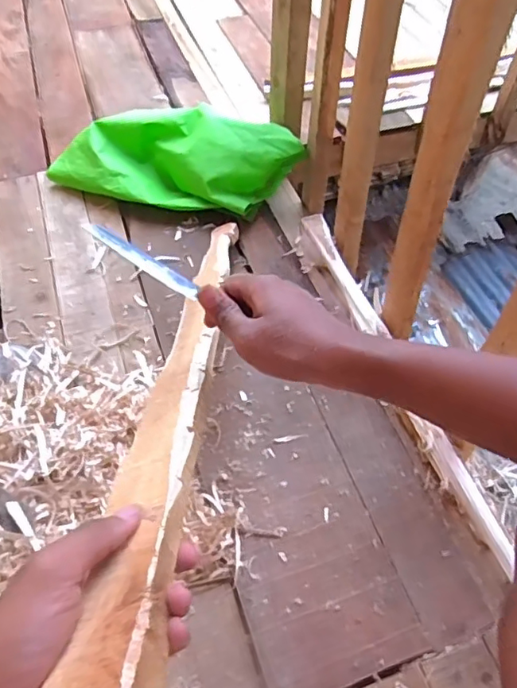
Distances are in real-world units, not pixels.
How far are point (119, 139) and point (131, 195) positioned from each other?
4.95 inches

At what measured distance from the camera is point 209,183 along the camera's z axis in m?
1.053

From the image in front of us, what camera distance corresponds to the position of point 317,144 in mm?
1028

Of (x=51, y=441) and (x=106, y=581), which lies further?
(x=51, y=441)

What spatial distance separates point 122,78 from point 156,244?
0.683 m

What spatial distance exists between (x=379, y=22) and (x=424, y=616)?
0.780 m

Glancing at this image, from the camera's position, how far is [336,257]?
969 mm

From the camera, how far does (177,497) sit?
1.090ft

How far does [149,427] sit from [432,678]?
18.02 inches

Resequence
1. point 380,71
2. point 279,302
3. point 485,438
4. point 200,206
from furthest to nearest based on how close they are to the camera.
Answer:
1. point 200,206
2. point 380,71
3. point 279,302
4. point 485,438

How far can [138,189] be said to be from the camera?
1114mm

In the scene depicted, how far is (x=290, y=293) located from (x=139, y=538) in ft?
0.691

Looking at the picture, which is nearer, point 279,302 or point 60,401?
point 279,302

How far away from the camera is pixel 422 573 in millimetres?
679

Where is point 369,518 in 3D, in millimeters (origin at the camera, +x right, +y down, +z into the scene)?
(145, 229, 721)

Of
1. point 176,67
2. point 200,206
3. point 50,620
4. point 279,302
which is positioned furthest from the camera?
point 176,67

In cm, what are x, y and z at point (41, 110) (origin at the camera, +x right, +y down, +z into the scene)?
(-54.4, -58.8, 138.2)

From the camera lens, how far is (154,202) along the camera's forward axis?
43.92 inches

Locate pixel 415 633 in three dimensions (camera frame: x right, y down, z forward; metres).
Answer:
(0.182, 0.336, 0.639)

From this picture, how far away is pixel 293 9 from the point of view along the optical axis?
100.7 centimetres

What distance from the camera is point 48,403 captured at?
779mm

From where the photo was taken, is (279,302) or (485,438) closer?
(485,438)

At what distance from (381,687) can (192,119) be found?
3.420 ft
